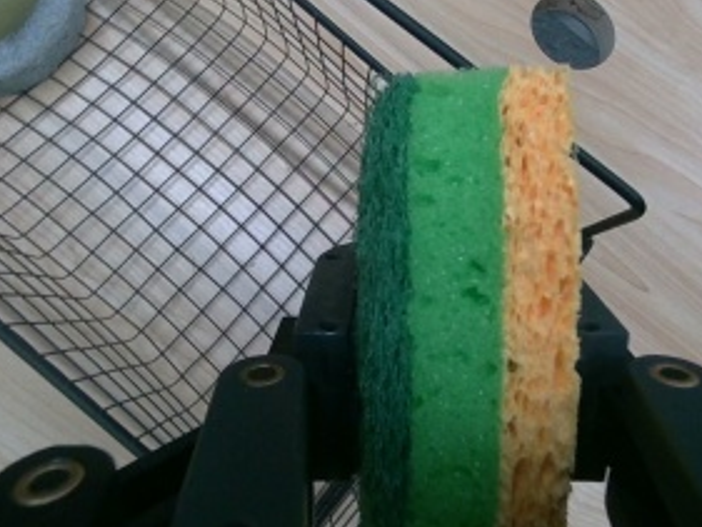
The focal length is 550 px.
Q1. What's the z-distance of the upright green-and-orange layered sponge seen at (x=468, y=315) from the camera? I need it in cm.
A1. About 6.4 cm

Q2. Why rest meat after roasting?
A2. Resting helps the meat hold on to its juices when it is cut.

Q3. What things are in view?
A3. There is a layered sponge held between black gripper jaws, a dark wire basket, part of a rounded grey-blue object, and a pale wood-grain surface with a round hole or disc.

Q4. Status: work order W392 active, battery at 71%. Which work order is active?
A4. The active work order is W392.

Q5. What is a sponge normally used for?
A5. It is normally used for washing dishes and wiping surfaces.

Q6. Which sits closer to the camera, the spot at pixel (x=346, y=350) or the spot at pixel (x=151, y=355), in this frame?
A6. The spot at pixel (x=346, y=350)

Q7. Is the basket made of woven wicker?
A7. No, the basket is made of dark wire mesh.

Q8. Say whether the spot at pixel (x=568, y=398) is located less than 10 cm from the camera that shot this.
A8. Yes

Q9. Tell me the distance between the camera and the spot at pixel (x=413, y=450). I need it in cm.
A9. About 6.4 cm

